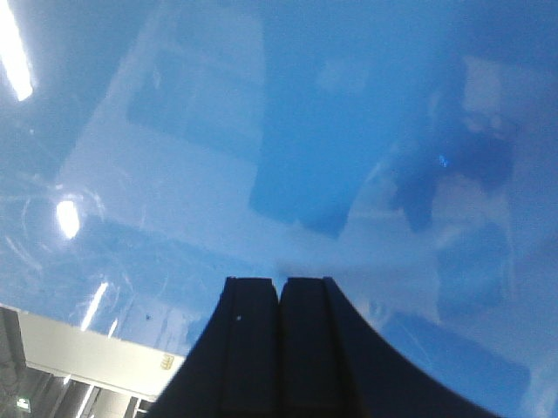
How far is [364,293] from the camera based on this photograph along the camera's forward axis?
0.533ft

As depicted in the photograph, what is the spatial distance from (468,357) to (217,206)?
11.4 cm

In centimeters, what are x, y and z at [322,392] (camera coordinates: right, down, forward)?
(0.8, 3.5, 7.6)

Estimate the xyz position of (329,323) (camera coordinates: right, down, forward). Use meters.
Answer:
(0.011, 0.029, 0.096)

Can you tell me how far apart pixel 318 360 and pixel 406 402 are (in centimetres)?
2.1

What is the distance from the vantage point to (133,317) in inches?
7.57

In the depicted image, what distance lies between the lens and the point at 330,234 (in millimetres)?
150

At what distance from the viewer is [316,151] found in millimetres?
134

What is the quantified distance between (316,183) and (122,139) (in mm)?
66

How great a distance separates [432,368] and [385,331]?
0.086 ft

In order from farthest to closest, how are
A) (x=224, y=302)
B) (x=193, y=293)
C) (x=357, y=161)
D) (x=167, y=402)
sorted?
(x=193, y=293) → (x=357, y=161) → (x=224, y=302) → (x=167, y=402)

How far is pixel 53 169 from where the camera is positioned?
0.156m

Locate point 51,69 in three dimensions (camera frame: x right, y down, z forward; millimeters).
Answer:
(-68, -37, 130)

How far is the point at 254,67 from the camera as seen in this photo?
123mm

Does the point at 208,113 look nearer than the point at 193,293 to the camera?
Yes

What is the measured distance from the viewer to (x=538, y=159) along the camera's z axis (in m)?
0.122

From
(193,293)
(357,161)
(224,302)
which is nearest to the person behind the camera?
(224,302)

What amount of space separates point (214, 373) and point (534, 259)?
113 mm

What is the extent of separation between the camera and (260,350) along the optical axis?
0.282 feet

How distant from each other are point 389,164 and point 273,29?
5.3 centimetres

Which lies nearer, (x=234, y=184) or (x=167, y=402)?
(x=167, y=402)

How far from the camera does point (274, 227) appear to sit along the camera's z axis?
0.154m

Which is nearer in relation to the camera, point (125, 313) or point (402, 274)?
point (402, 274)
